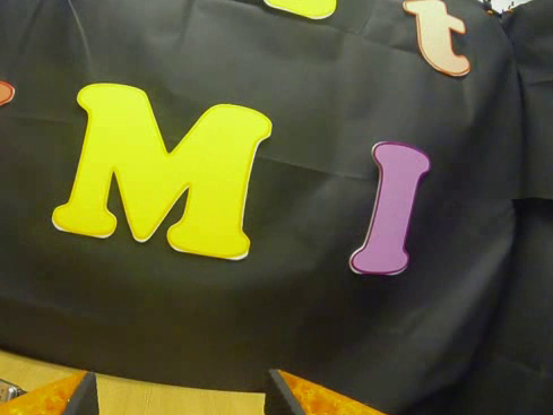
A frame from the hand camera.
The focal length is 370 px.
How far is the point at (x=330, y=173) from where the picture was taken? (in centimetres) 72.8 centimetres
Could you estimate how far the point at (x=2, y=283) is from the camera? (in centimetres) 52.9 centimetres
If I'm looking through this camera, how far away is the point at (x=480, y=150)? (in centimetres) 86.4 centimetres
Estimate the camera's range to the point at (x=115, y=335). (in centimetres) 61.5 centimetres
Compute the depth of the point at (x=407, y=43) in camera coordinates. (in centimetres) 81.1 centimetres
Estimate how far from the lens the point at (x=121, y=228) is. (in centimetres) 60.5 centimetres
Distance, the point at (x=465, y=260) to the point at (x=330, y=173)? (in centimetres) 47.0 centimetres
